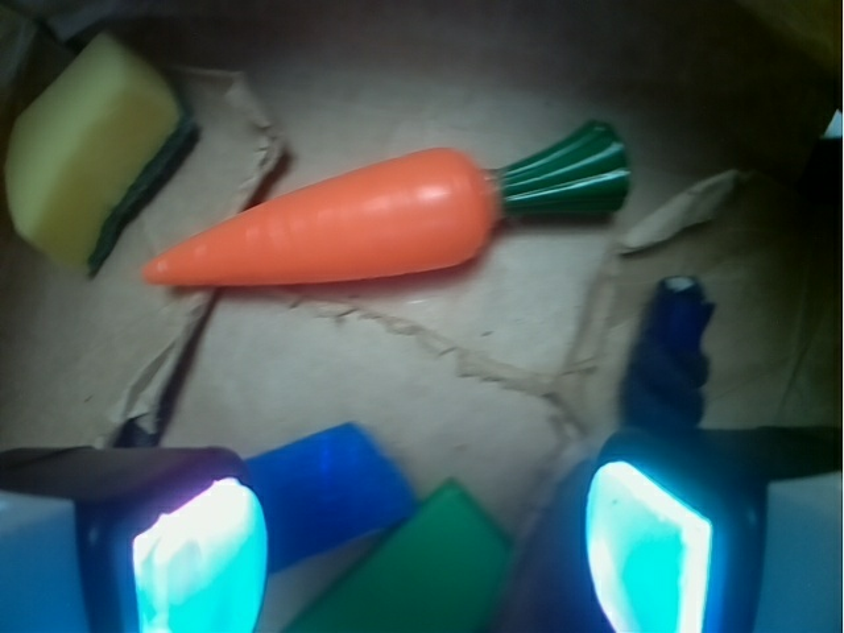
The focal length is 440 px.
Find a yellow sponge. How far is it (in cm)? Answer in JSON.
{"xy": [82, 147], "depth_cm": 10.8}
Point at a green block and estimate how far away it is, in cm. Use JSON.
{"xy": [416, 570], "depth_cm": 9.7}
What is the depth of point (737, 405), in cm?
9.7
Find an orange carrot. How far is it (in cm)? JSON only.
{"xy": [344, 235], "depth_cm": 10.0}
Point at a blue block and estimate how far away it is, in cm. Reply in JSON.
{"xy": [322, 485], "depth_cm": 9.9}
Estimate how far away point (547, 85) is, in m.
0.114
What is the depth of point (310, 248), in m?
0.103
